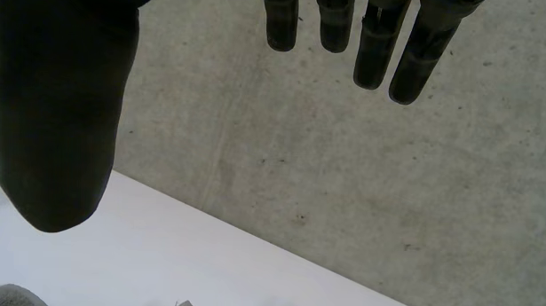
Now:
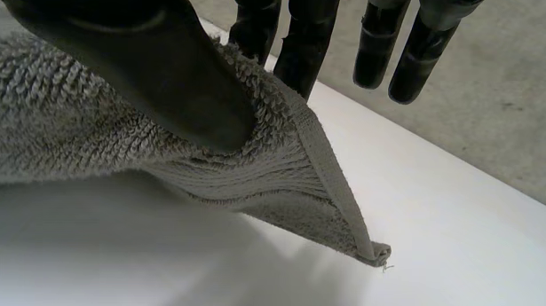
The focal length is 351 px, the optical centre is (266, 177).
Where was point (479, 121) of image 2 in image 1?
[388, 259]
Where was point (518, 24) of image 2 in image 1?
[401, 184]
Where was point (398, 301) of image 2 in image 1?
out of view
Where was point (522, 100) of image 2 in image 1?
[417, 242]
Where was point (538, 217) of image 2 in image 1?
out of view
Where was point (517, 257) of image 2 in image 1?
out of view
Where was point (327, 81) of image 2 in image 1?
[253, 230]
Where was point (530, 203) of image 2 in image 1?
out of view
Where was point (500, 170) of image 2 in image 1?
[413, 300]
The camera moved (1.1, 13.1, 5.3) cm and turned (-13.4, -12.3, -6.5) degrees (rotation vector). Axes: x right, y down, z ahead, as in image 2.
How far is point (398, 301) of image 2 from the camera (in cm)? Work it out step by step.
Same point in image 1: out of view, so can't triangulate
Depth by eye ≈ 34.1 cm
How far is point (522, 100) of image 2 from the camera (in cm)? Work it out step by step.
Same point in image 1: (417, 242)
Lens distortion: small
Without the rotation = (417, 242) rotated by (13.4, 12.3, 6.5) degrees = (507, 185)
Parallax in y = 185 - 100 = 85 px
Pixels from centre = 185 - 177 = 8 px
Depth = (focal length * move down - pixels from centre * move ahead) / parallax = (351 * 13.1 - 8 * 5.3) / 85 = (4598.1 - 42.4) / 85 = 4555.7 / 85 = 53.6 cm
